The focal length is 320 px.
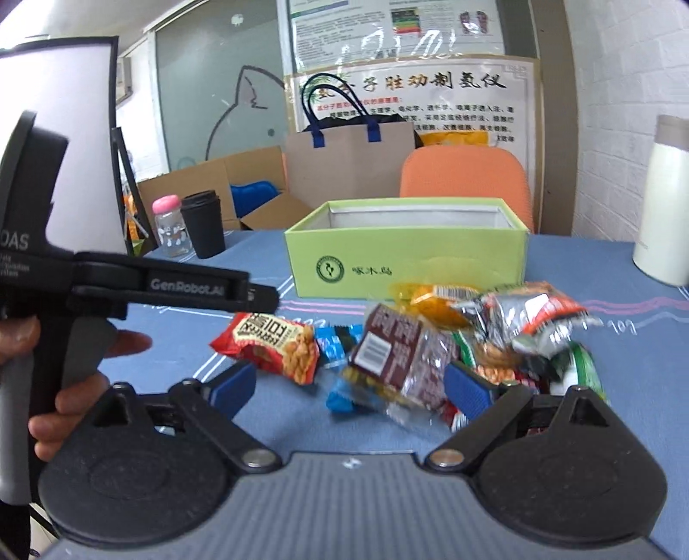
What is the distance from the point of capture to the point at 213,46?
3.589ft

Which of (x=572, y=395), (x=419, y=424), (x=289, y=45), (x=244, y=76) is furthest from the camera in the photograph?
(x=244, y=76)

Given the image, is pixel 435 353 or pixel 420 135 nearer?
pixel 435 353

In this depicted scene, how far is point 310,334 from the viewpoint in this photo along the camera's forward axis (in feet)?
0.934

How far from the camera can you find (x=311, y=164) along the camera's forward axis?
3.189 ft

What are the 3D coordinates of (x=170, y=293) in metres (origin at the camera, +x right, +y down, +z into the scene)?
(-0.078, 0.003, 0.118)

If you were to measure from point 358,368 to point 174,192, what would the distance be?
781 millimetres

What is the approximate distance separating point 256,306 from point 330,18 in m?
1.270

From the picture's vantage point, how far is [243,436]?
0.062m

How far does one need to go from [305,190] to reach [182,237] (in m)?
0.483

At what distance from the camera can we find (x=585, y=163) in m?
0.824

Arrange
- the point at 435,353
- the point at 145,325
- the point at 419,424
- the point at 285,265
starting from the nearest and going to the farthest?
the point at 419,424 → the point at 435,353 → the point at 145,325 → the point at 285,265

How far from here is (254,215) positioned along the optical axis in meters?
0.800

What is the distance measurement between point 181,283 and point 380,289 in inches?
10.99

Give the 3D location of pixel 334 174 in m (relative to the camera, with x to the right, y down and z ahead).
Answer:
(-0.068, -0.352, 0.969)

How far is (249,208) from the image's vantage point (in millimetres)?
1030

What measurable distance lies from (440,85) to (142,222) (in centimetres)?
107.2

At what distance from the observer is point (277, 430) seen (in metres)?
0.227

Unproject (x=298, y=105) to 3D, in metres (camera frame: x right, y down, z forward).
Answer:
(-0.231, -0.721, 1.121)

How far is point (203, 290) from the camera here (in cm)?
12.7

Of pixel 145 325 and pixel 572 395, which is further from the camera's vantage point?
pixel 145 325

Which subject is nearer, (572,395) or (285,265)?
(572,395)

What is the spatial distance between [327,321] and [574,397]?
0.302 m
